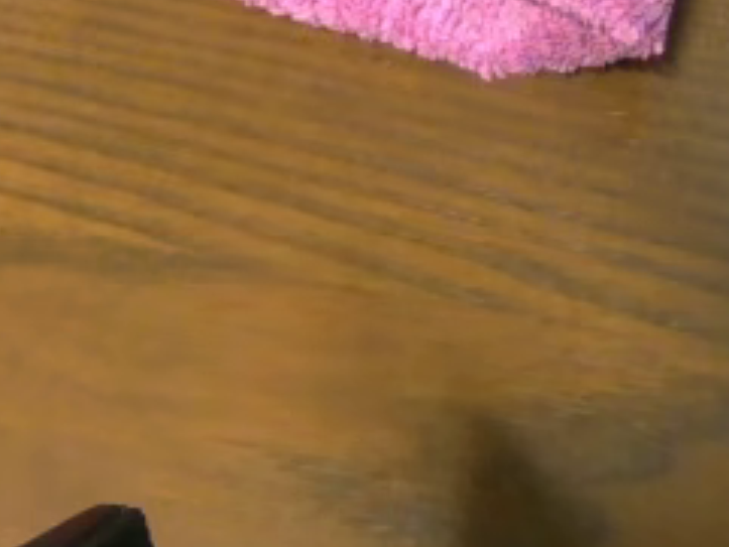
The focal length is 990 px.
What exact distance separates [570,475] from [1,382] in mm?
113

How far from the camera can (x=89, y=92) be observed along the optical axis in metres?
0.239

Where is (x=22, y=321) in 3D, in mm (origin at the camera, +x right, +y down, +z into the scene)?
(-66, 9, 218)

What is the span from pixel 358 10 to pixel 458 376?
0.279 feet

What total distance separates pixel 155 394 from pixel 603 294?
0.088 meters

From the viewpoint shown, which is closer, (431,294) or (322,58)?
(431,294)

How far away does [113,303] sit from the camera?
0.702ft

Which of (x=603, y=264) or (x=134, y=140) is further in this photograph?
(x=134, y=140)

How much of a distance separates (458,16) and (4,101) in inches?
4.19

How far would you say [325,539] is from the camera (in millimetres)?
183

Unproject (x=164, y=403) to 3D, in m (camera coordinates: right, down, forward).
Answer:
(-0.036, 0.024, 0.202)

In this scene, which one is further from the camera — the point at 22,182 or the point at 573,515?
the point at 22,182

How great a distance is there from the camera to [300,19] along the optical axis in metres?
0.230

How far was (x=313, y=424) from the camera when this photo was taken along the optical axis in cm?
19.3

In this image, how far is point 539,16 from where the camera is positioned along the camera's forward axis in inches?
7.78

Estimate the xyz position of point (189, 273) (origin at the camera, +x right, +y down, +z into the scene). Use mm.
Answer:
(-34, 0, 213)

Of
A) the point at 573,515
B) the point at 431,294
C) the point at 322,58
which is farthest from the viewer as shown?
the point at 322,58

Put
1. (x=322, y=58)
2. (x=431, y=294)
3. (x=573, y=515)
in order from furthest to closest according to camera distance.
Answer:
(x=322, y=58)
(x=431, y=294)
(x=573, y=515)

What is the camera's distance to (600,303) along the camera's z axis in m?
0.187

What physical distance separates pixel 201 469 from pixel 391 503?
37 mm

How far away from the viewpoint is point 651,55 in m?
0.192

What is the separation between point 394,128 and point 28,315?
0.082 metres

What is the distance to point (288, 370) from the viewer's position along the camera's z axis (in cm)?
19.8
